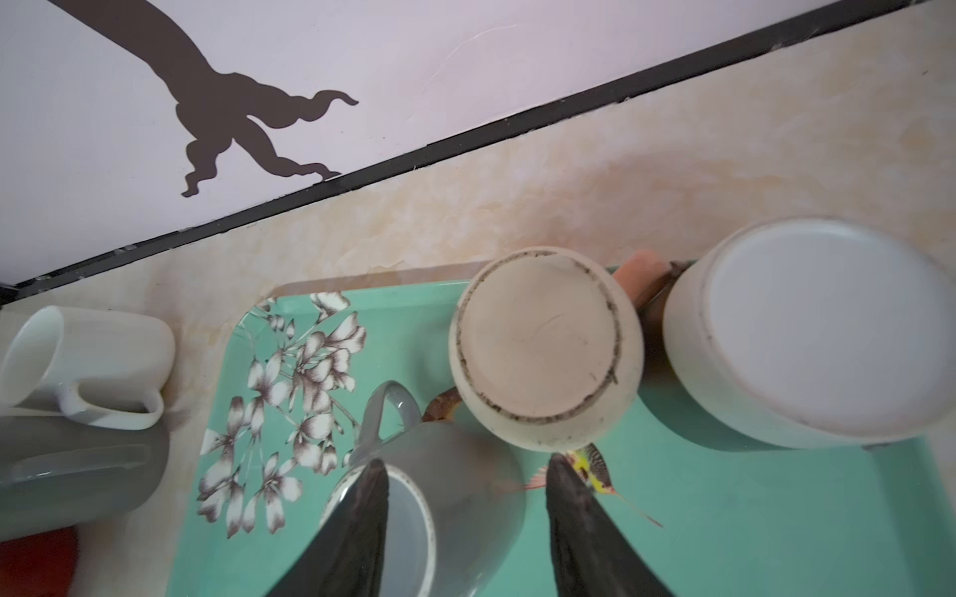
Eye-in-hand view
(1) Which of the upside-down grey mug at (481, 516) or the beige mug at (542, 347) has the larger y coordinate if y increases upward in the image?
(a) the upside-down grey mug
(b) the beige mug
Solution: b
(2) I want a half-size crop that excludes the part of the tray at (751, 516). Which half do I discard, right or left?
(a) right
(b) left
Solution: a
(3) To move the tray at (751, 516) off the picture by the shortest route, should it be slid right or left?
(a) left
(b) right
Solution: b
